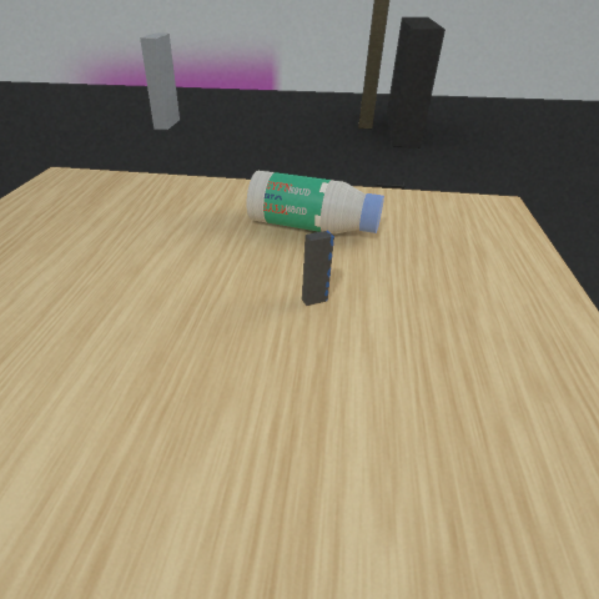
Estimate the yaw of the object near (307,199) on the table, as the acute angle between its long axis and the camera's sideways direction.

17°

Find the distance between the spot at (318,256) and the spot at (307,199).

4 inches

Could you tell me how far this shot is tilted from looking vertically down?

53°

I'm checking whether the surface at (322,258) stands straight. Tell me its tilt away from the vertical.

0°

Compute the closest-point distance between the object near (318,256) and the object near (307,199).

3 inches

